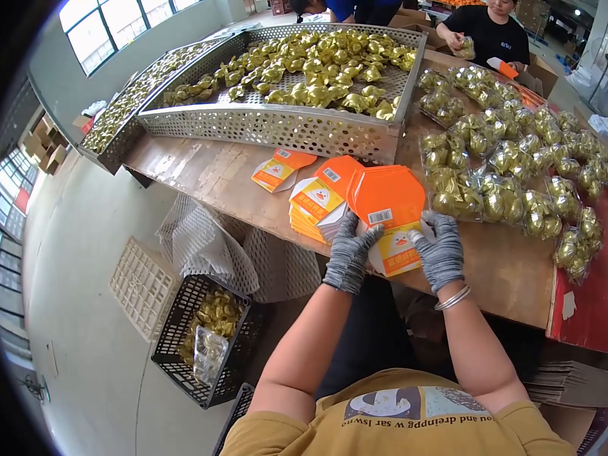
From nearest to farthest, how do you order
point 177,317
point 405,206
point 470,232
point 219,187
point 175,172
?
point 405,206
point 470,232
point 219,187
point 175,172
point 177,317

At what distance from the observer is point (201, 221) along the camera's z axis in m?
1.053

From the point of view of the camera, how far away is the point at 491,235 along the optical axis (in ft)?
1.246

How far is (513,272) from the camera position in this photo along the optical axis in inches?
13.17

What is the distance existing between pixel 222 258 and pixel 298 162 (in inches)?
19.58

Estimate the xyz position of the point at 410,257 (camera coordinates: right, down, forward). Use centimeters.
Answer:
(17.8, 5.0, 36.4)

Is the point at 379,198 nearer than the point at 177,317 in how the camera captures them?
Yes

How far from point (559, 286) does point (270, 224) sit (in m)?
0.684

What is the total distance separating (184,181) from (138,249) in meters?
0.535

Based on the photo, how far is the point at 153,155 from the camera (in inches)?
30.23

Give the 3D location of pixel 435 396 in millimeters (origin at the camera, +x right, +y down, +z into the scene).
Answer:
(157, 218, 207)

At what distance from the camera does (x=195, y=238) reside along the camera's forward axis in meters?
0.947

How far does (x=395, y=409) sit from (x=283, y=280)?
0.749 meters

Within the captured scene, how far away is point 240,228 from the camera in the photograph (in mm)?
1020

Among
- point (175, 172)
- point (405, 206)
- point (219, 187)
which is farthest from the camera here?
point (175, 172)

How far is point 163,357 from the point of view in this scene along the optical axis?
0.703m

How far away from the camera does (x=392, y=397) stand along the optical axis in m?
0.228

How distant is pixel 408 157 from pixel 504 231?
29.1 cm

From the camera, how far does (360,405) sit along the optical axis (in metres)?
0.226

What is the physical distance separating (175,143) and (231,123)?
1.130ft

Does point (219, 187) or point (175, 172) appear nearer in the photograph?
point (219, 187)

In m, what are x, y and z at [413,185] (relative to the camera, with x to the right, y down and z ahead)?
(0.183, -0.073, 0.362)
